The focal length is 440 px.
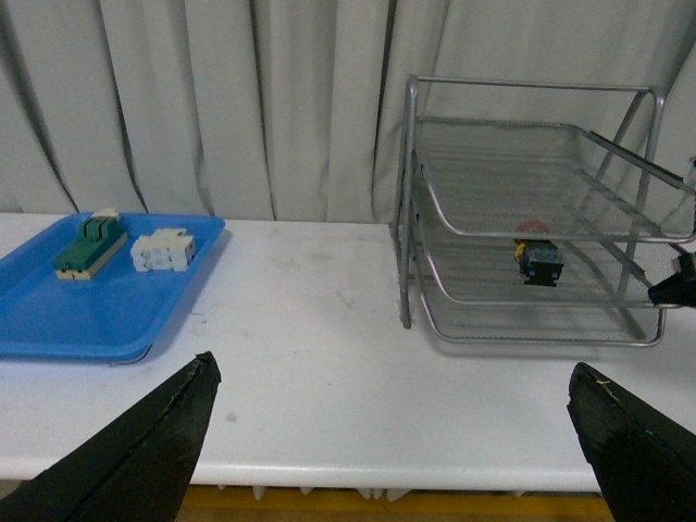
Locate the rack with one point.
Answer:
(411, 196)

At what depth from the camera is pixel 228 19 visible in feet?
1.840

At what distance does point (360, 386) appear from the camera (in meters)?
0.437

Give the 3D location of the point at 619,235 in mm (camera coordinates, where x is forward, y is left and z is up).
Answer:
(381, -240, 29)

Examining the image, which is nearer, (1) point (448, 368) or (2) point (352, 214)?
(1) point (448, 368)

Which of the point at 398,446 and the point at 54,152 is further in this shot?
the point at 54,152

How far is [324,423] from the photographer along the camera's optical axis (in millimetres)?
397

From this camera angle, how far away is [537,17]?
56.6cm

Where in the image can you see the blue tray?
(98,317)

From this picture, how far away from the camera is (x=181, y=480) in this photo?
0.085m

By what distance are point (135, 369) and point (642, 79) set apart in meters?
0.757

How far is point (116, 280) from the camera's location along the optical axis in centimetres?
58.7

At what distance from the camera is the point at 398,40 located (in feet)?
1.875

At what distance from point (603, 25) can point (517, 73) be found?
11.9 cm

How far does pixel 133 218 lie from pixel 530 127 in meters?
0.629

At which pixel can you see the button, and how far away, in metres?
(538,257), 0.487 metres

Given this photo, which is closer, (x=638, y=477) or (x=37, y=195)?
(x=638, y=477)

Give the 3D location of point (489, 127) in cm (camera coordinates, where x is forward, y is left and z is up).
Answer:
(64.5, -21.2, 20.9)

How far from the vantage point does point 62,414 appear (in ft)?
1.298

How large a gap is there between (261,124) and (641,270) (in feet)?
1.766
